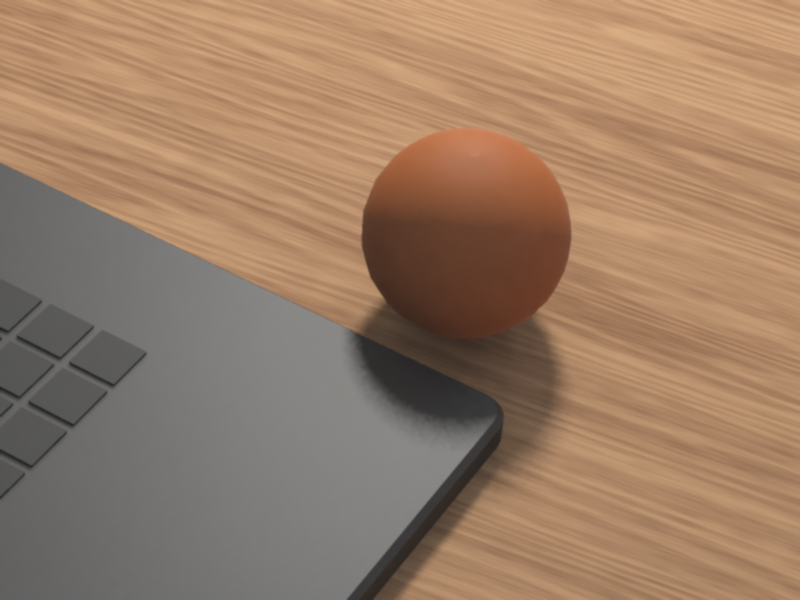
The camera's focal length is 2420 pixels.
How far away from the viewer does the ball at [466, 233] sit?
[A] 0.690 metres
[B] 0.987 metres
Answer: A
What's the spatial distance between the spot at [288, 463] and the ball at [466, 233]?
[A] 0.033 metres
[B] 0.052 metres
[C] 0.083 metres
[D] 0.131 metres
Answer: C
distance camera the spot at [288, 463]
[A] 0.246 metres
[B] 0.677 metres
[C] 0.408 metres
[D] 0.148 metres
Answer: B
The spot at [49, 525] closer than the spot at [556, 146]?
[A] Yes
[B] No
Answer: A
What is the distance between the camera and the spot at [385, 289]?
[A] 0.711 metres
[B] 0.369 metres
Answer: A
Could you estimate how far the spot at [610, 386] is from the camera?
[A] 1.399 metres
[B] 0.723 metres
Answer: B
